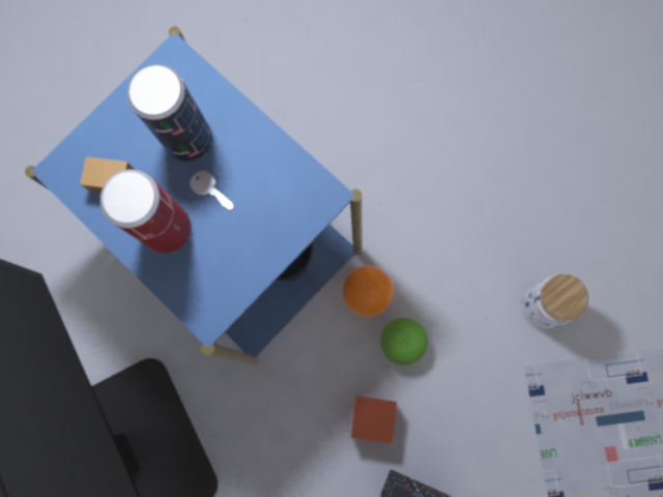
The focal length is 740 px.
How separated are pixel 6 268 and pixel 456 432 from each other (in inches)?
24.85

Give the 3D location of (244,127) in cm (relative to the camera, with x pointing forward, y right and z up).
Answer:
(79.6, -9.3, 13.0)

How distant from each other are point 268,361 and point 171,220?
1.365ft

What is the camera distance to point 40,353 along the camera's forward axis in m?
0.868

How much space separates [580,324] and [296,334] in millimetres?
403

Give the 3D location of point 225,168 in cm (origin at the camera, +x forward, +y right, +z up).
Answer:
(78.9, -11.4, 8.6)

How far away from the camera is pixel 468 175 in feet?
3.613

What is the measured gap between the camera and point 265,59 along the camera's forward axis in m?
1.150

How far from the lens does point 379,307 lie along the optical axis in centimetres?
101.7

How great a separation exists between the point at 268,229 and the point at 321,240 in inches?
12.43

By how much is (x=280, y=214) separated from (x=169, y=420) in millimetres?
424

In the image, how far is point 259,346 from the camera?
1.060 metres

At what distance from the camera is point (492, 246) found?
3.542 feet

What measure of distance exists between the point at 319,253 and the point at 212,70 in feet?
1.172

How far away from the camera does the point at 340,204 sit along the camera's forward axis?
2.546 feet

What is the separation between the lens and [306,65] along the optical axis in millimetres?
1145

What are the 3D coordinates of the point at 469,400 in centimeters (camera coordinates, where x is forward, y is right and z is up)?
(104.1, 19.4, -21.3)

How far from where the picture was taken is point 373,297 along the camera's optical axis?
3.311 feet
